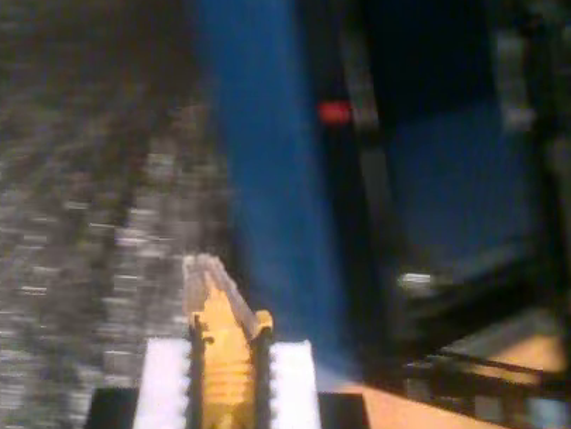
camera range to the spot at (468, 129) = 464 millimetres.
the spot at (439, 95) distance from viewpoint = 451 millimetres.
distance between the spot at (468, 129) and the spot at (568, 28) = 167 millimetres.
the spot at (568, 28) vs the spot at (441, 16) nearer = The spot at (568, 28).
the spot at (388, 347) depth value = 443 millimetres.
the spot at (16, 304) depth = 314 millimetres.
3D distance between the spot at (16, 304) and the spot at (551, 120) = 205 millimetres.
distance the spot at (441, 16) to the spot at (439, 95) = 41 millimetres.
